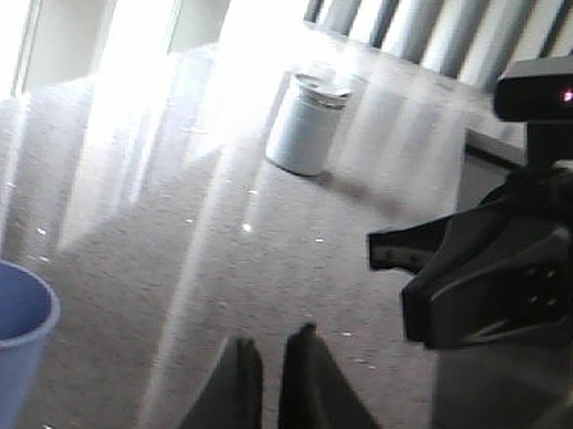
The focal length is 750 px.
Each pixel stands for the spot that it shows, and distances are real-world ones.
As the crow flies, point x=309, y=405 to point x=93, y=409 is 46.8 centimeters.
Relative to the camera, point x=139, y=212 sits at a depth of 81.4 centimeters.
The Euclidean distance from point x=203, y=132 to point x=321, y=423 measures 106.1 centimeters.
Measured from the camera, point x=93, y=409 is 52.5 centimeters away.
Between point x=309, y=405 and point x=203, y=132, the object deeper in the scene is point x=203, y=132.
